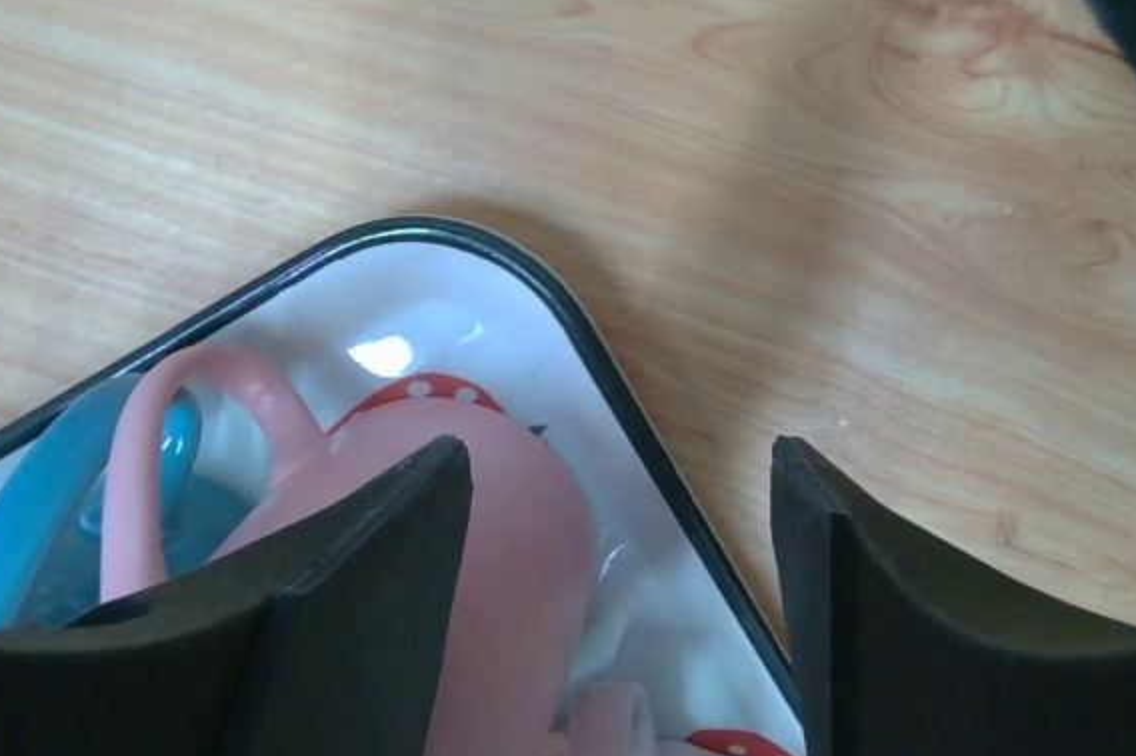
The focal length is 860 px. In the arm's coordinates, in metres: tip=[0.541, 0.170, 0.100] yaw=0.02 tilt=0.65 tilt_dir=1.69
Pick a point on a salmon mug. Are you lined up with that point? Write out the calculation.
Salmon mug: pixel (527, 565)
Going straight down, the gripper lands at: (649, 359)
Error right in the picture: about -0.025 m
Error up in the picture: about -0.039 m
Picture right, in the arm's axes = (cos(yaw), sin(yaw)) = (cos(0.02), sin(0.02)) = (1.000, 0.020)
Picture up, in the arm's axes = (-sin(yaw), cos(yaw)) = (-0.020, 1.000)
Move = error right * picture right + error up * picture up = -0.025 * (1.000, 0.020) + (-0.039) * (-0.020, 1.000) = (-0.024, -0.040) m
New position = tip + move = (0.541, 0.170) + (-0.024, -0.040) = (0.517, 0.130) m
Distance to move = sqrt((-0.024)^2 + (-0.040)^2) = 0.047 m
Lined up (within 0.02 m)? 0.047 >= 0.02, so no
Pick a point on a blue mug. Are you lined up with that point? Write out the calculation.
Blue mug: pixel (21, 581)
Going straight down, the gripper lands at: (649, 359)
Error right in the picture: about -0.118 m
Error up in the picture: about -0.032 m
Picture right, in the arm's axes = (cos(yaw), sin(yaw)) = (cos(0.02), sin(0.02)) = (1.000, 0.020)
Picture up, in the arm's axes = (-sin(yaw), cos(yaw)) = (-0.020, 1.000)
Move = error right * picture right + error up * picture up = -0.118 * (1.000, 0.020) + (-0.032) * (-0.020, 1.000) = (-0.117, -0.034) m
New position = tip + move = (0.541, 0.170) + (-0.117, -0.034) = (0.424, 0.136) m
Distance to move = sqrt((-0.117)^2 + (-0.034)^2) = 0.122 m
Lined up (within 0.02 m)? 0.122 >= 0.02, so no
